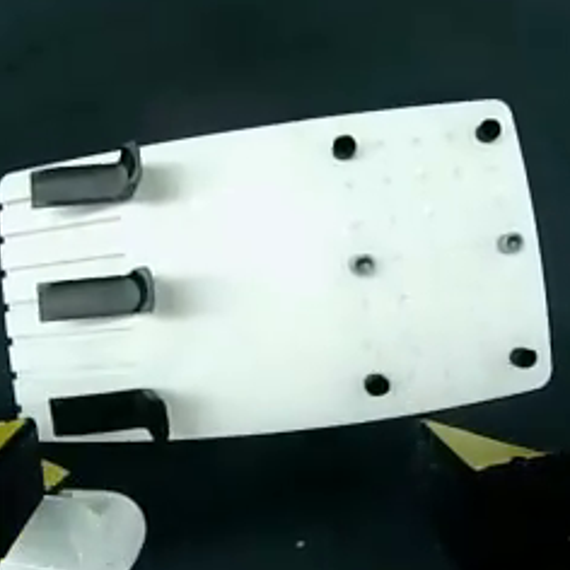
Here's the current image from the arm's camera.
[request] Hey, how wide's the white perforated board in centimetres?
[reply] 15.6 centimeters
